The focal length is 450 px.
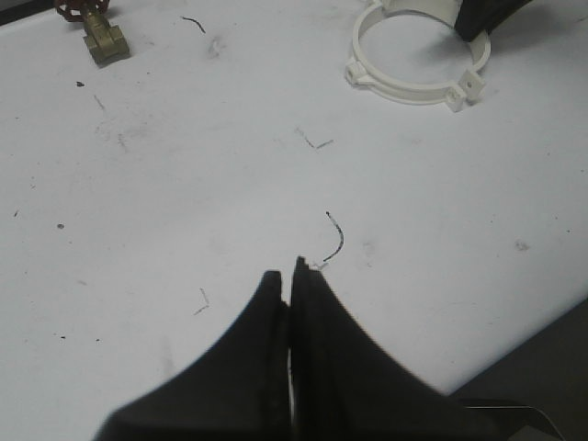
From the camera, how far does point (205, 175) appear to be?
37.3 centimetres

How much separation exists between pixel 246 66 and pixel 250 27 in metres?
0.054

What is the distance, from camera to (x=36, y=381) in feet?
0.964

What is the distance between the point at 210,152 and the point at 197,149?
1.2cm

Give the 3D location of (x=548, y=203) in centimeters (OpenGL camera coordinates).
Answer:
(20.3, -0.3, -36.2)

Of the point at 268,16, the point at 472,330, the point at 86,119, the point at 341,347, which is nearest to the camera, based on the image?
the point at 341,347

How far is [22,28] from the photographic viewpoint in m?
0.451

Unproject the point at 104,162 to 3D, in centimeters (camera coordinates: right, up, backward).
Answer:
(-15.9, 3.2, -37.7)

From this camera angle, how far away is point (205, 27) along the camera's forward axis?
0.457 m

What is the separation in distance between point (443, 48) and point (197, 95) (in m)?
0.242

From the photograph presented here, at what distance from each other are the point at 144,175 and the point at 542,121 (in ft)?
1.141

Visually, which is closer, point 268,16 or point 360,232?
point 360,232

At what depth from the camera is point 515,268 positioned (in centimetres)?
33.5

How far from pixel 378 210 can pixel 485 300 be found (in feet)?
0.329

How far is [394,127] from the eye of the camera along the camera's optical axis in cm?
39.8

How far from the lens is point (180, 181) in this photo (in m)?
0.369

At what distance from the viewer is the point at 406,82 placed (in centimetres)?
42.3

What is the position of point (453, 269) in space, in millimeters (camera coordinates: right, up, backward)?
(117, -51, -334)

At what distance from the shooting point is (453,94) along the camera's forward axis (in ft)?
1.311

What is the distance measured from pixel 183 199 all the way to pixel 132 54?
6.78 inches

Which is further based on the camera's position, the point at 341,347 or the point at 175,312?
the point at 175,312

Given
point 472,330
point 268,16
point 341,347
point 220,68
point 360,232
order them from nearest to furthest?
point 341,347 < point 472,330 < point 360,232 < point 220,68 < point 268,16

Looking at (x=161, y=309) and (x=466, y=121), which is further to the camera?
(x=466, y=121)
